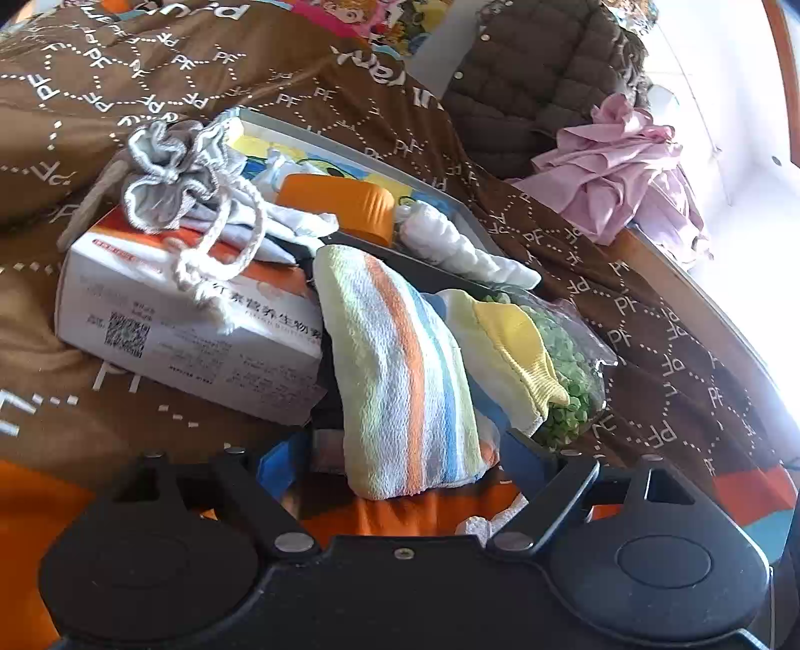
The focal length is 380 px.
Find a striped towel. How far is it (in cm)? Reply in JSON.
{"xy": [409, 418], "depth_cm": 15.5}
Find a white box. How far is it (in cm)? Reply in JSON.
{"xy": [120, 308], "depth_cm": 11.0}
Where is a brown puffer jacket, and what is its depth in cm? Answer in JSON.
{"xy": [545, 62], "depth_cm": 66.5}
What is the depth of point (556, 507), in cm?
7.0
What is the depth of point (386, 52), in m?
0.599
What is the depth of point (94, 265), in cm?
9.8
